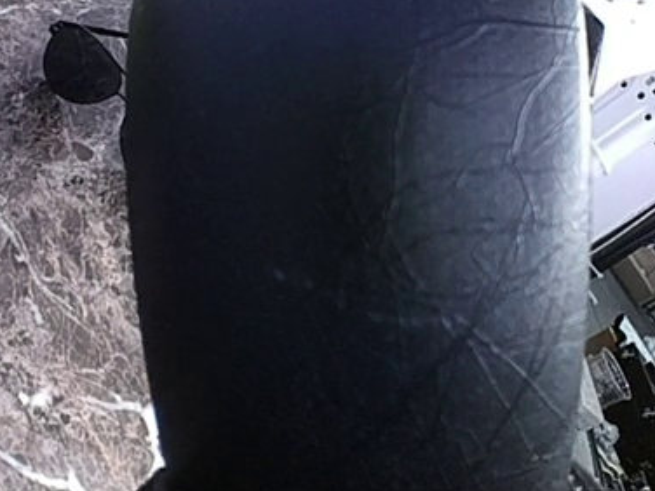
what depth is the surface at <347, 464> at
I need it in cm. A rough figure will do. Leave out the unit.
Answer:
7
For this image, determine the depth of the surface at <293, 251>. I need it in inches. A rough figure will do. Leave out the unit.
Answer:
3
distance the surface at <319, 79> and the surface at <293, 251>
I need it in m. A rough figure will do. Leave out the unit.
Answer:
0.02
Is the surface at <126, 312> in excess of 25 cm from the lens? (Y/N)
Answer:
Y
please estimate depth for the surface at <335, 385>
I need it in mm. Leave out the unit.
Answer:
69
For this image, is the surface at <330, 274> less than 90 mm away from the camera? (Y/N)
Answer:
Y
